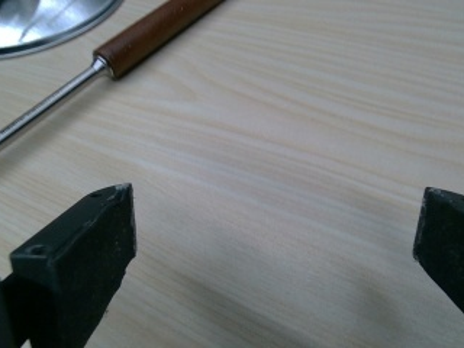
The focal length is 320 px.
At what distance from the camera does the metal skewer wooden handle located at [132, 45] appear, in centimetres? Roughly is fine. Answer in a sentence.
Measured from the camera, the metal skewer wooden handle located at [132, 45] is 18 centimetres away.

